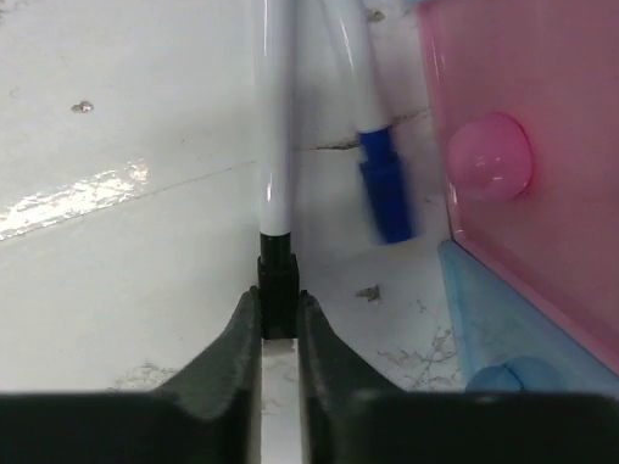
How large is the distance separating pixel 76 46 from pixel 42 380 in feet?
0.339

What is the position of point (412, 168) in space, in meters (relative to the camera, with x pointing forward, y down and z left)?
(0.146, -0.019, -0.031)

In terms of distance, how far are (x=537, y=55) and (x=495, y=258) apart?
0.060 metres

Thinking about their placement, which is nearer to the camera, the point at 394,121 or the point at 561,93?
the point at 561,93

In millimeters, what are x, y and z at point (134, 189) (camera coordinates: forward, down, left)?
(132, -12, 49)

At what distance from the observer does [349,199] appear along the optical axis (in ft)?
0.477

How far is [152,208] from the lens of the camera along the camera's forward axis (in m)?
0.135

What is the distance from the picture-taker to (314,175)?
14.1 centimetres

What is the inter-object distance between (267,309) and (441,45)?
0.282 ft

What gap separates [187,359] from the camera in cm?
15.5

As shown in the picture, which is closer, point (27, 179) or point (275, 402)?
point (27, 179)

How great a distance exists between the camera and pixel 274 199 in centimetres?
13.0

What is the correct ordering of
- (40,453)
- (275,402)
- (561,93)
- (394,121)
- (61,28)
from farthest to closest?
(275,402), (394,121), (61,28), (561,93), (40,453)

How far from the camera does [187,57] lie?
0.401ft

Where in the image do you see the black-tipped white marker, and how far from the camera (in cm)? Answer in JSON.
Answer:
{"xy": [274, 132], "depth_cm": 12.5}

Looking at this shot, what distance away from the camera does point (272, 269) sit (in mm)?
134

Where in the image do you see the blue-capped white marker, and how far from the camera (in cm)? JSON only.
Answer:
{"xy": [360, 94], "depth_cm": 13.4}

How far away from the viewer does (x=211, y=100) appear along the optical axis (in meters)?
0.127

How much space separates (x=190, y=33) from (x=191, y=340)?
9.2cm
